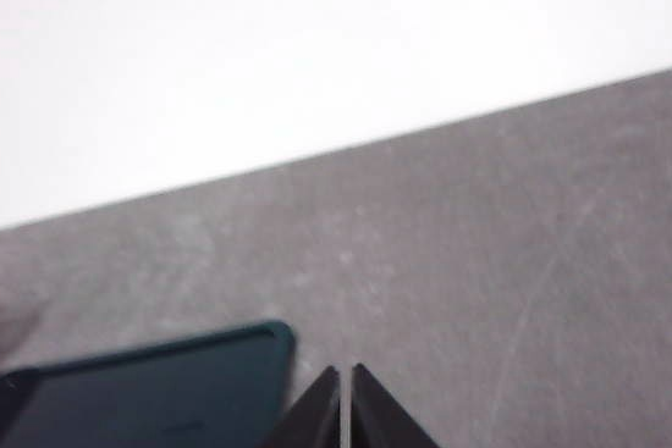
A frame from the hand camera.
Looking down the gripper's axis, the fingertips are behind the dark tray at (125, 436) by 19.3 centimetres.
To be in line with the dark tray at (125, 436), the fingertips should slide 14.4 centimetres left.
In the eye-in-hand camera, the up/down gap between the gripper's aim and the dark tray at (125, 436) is 17.4 centimetres down.
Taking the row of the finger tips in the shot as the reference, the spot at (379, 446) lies below it.
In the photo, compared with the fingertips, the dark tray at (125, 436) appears lower.
